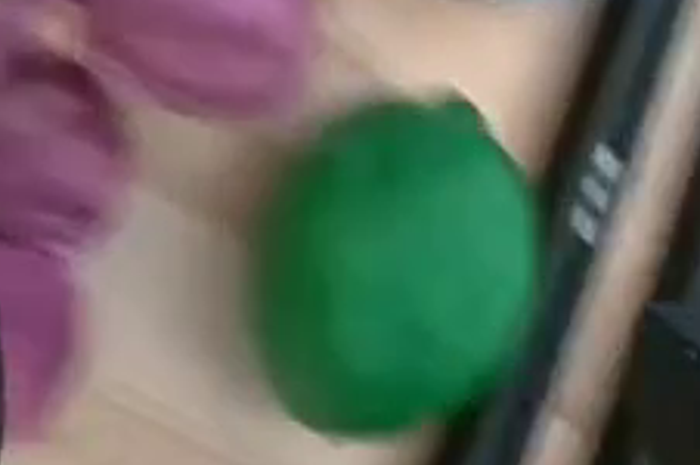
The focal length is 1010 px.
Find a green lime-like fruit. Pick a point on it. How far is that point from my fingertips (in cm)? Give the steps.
Where the fingertips would meet: pixel (340, 342), depth ≈ 10.9 cm
Green lime-like fruit: pixel (394, 246), depth ≈ 22.0 cm
Forward = object depth - fingertip depth = 22.0 - 10.9 = 11.1 cm
Right of the fingertips ≈ 2.3 cm
Down from the fingertips ≈ -0.2 cm
Total distance = √(forward² + right² + down²) = √(11.1² + 2.3² + (-0.2)²) = 11.3 cm
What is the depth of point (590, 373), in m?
0.295
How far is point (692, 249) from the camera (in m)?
0.311
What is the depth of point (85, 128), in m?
0.207
